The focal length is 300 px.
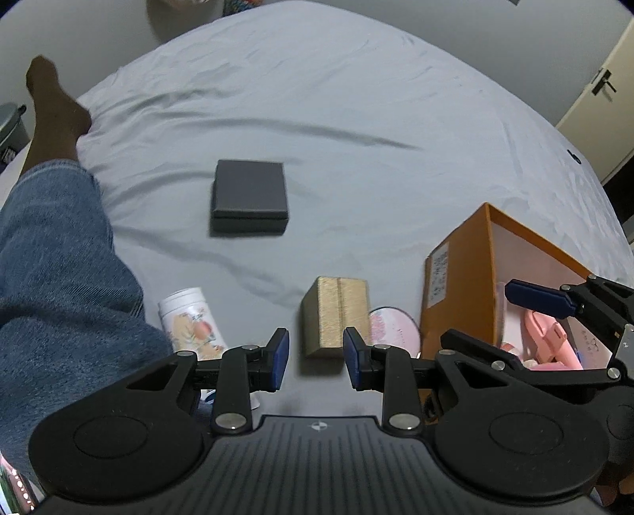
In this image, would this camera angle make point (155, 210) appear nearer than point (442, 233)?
Yes

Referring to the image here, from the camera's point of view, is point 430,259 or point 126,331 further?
point 430,259

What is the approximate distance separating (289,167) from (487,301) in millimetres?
232

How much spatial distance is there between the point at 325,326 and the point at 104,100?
398 mm

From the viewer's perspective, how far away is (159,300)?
21.3 centimetres

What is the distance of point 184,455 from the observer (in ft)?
0.140

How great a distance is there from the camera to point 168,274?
225 mm

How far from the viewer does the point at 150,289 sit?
214 millimetres

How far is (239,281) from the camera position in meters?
0.240

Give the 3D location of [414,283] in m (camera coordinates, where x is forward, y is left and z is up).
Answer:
(0.282, -0.092, -0.014)

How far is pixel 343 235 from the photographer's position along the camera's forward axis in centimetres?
28.4

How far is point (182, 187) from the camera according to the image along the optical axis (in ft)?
0.857

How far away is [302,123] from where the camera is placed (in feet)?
1.092

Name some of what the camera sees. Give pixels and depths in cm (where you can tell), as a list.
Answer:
- flat dark grey box (250,196): 24.1 cm
- pale grey sheet (356,99): 38.6 cm
- gold box (336,315): 19.8 cm
- dark sock (52,103)

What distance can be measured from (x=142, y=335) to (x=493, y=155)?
57.2 centimetres

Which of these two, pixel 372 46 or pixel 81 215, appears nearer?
pixel 81 215

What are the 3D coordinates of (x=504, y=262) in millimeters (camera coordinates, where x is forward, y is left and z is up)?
(269, -193, 7)
